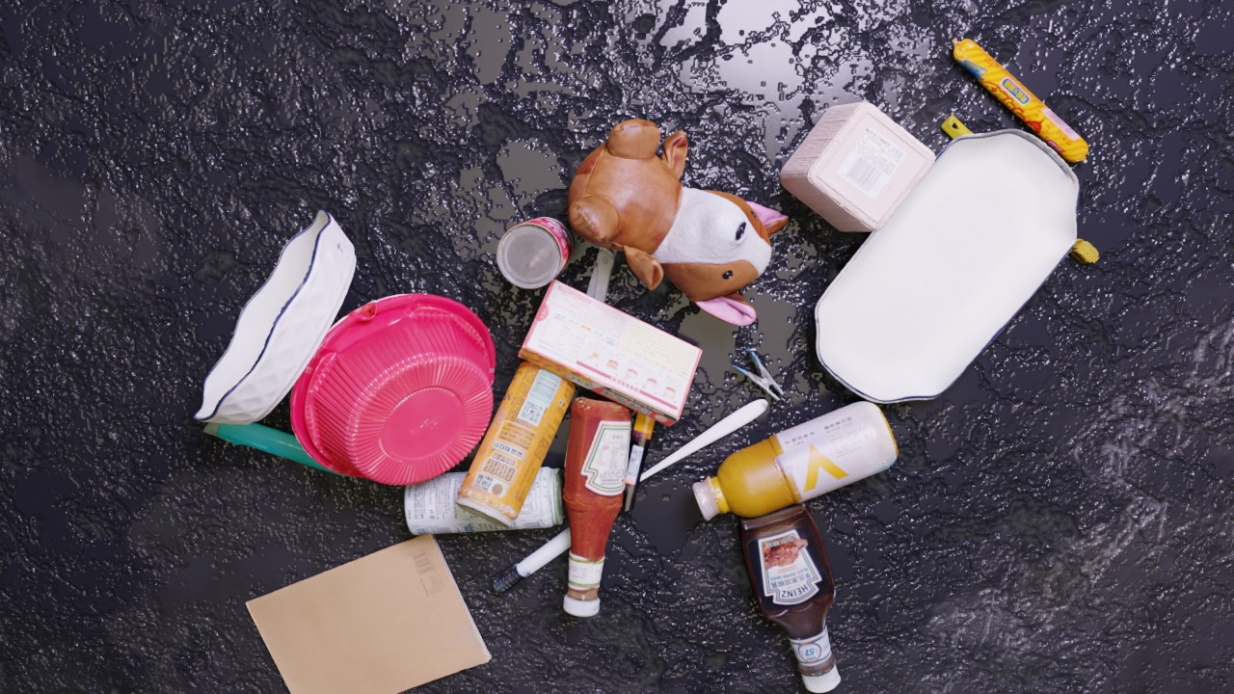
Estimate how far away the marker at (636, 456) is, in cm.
85.1
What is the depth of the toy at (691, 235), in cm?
76.6
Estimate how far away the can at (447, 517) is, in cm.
85.2
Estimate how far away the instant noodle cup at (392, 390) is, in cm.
77.9
